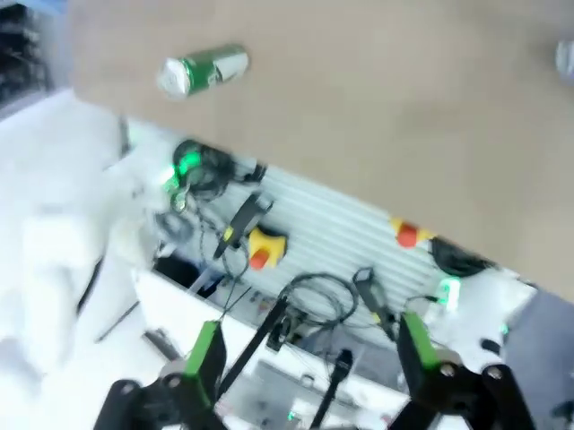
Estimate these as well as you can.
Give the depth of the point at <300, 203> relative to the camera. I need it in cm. Roughly 66.6 cm from the viewpoint.
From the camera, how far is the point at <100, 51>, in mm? Its depth is about 467 mm.
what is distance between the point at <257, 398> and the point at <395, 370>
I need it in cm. Somewhere around 55.1 cm.
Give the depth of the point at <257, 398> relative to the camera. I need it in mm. Roughly 1099 mm from the viewpoint.
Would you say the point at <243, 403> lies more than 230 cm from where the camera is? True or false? False.
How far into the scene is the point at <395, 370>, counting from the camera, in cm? 81.5 cm or so.
